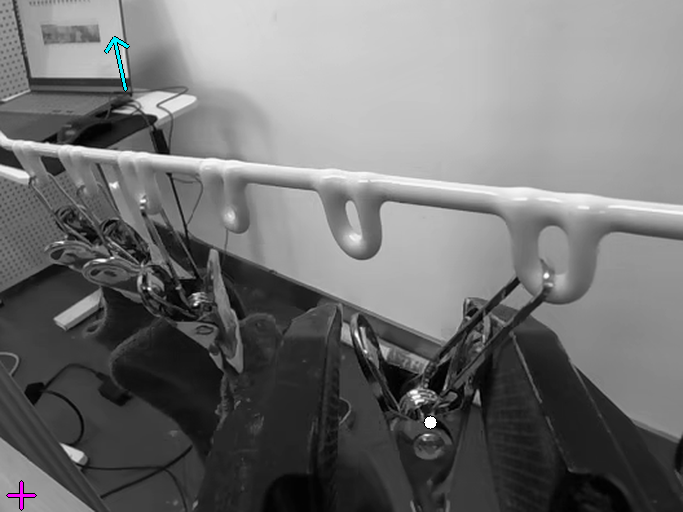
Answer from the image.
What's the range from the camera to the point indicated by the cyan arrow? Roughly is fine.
Approximately 1153 mm
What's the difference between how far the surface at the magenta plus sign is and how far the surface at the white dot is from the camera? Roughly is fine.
Approximately 264 mm
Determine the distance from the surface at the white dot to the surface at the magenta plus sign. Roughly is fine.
Approximately 381 mm
